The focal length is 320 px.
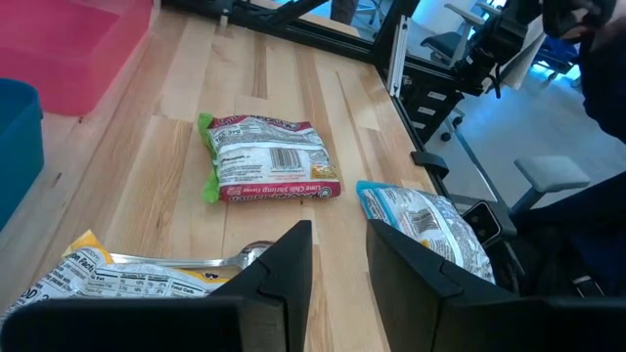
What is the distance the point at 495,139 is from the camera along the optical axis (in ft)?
8.603

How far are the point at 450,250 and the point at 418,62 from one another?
52.5 cm

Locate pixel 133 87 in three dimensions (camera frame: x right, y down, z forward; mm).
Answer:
(-212, -107, 368)

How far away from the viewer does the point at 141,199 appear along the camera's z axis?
27.4 centimetres

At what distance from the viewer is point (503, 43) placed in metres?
0.652

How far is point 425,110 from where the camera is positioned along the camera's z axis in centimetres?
74.3

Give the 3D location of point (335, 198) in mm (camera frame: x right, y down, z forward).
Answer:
(24, 21, 358)

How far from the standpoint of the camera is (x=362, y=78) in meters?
0.596

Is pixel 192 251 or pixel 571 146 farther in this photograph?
pixel 571 146

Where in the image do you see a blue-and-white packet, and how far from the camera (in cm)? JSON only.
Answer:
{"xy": [429, 224], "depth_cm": 31.2}

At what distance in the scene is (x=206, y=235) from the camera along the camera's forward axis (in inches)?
10.75

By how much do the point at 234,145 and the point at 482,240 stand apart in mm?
287

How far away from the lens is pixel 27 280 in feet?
0.680

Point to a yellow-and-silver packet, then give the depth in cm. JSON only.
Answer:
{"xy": [98, 279], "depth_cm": 18.7}

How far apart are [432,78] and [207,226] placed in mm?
602

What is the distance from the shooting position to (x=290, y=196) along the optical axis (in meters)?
0.315

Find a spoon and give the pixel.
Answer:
[250, 256]

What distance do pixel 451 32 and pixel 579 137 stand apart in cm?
234.4

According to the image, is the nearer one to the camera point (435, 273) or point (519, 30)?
point (435, 273)

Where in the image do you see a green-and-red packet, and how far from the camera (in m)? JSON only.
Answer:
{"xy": [266, 159], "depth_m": 0.301}

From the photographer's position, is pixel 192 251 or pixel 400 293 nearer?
pixel 400 293
